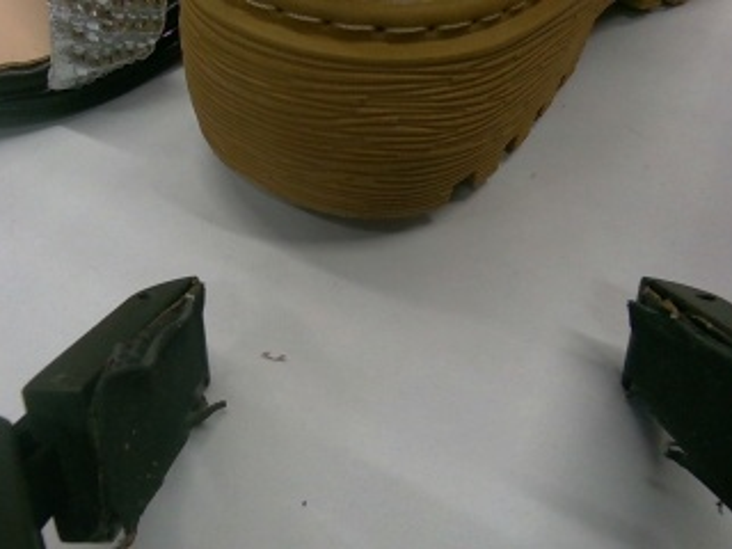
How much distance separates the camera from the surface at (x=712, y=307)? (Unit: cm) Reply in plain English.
From the lens, the surface at (x=712, y=307) is about 7.4cm away.

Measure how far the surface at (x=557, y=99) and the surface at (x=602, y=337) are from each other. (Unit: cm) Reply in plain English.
A string stretched from the surface at (x=557, y=99) to the surface at (x=602, y=337) would measure 8.1cm.

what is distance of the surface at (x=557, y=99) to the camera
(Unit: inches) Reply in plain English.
From the viewpoint of this photo, the surface at (x=557, y=99) is 6.0in away.

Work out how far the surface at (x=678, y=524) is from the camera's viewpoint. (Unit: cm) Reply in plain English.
The surface at (x=678, y=524) appears at a camera distance of 8.7cm.

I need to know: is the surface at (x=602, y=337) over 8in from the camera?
No

